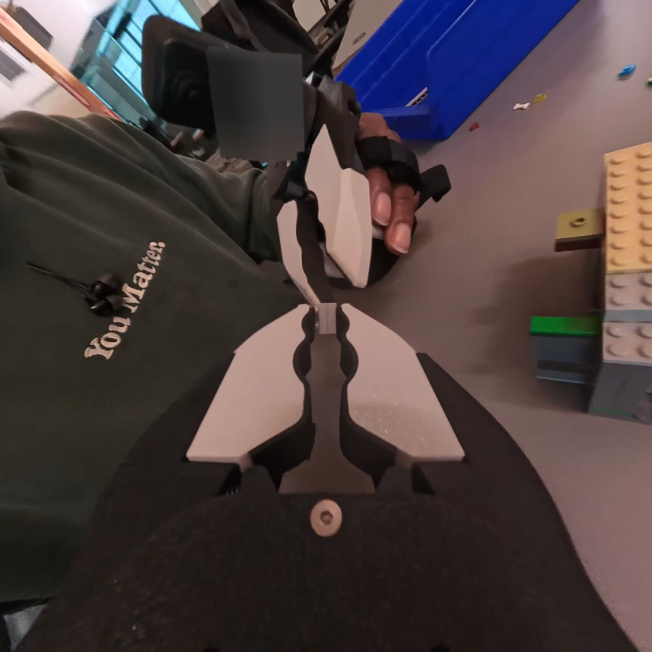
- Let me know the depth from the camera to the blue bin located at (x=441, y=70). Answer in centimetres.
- Roughly 30.2 cm from the viewpoint.
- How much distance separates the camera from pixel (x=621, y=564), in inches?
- 5.1 in or so.
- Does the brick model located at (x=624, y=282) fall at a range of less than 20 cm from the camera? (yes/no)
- Yes.
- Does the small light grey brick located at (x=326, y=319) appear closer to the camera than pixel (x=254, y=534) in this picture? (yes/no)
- No.
